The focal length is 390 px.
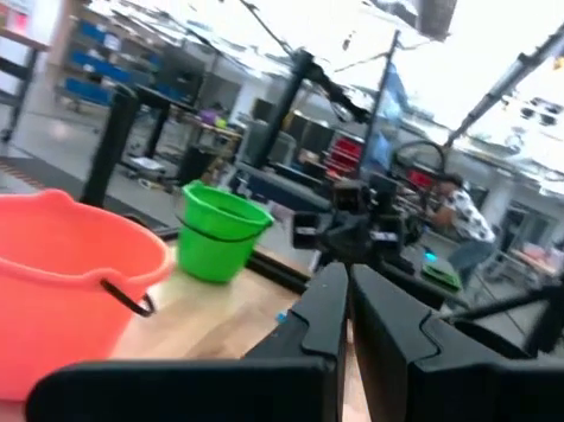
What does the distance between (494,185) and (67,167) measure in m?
4.658

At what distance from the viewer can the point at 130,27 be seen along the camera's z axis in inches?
208.08

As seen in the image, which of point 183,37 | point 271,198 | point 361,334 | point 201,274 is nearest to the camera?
point 361,334

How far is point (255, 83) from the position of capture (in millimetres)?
5027

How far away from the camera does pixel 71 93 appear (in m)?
5.382

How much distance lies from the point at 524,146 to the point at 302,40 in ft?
9.572

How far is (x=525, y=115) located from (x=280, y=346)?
522.1 cm

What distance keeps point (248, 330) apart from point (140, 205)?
3.365 m

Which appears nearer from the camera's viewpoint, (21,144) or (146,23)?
(21,144)

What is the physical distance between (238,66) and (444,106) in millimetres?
2636

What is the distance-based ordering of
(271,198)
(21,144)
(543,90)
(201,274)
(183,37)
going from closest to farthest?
(201,274), (271,198), (21,144), (543,90), (183,37)

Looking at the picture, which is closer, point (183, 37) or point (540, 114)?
point (540, 114)

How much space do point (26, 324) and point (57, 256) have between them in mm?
129

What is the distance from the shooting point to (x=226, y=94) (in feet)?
16.906

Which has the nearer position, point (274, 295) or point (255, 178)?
point (274, 295)

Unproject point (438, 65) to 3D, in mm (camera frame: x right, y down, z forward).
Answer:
(1796, -1665, 4259)

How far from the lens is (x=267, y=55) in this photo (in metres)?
4.905

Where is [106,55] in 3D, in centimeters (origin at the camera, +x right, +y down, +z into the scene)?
(-232.3, -207.6, 530.7)

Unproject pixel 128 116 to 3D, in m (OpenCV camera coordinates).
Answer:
(-1.004, -0.622, 2.627)

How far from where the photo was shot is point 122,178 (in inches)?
169.41

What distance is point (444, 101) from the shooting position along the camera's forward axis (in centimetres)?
419.2

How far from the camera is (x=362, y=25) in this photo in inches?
167.13

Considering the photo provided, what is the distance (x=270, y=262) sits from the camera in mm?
858
